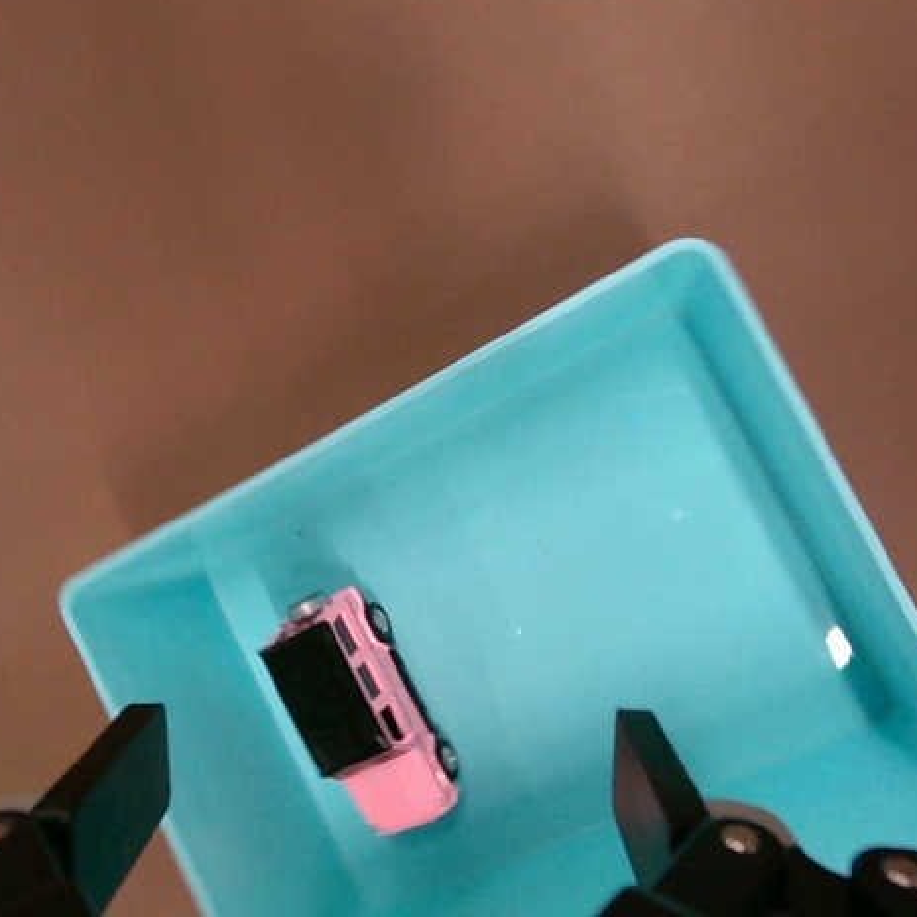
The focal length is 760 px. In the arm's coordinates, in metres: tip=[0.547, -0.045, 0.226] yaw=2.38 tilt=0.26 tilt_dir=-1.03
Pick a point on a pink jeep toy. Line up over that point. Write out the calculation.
Pink jeep toy: pixel (335, 666)
Spot straight below the gripper: (536, 543)
Offset right in the image ≈ -0.088 m
Offset up in the image ≈ -0.052 m
Image right, in the arm's axes = (cos(yaw), sin(yaw)) = (cos(2.38), sin(2.38)) = (-0.724, 0.690)
Image up, in the arm's axes = (-sin(yaw), cos(yaw)) = (-0.690, -0.724)
Move = offset right × image right + offset up × image up = -0.088 × (-0.724, 0.690) + (-0.052) × (-0.690, -0.724) = (0.100, -0.023) m
Target = tip + move = (0.547, -0.045) + (0.100, -0.023) = (0.647, -0.068) m
Length of the move = √(0.100² + (-0.023)²) = 0.103 m
Already lined up (within 0.02 m)? 0.103 ≥ 0.02, so no
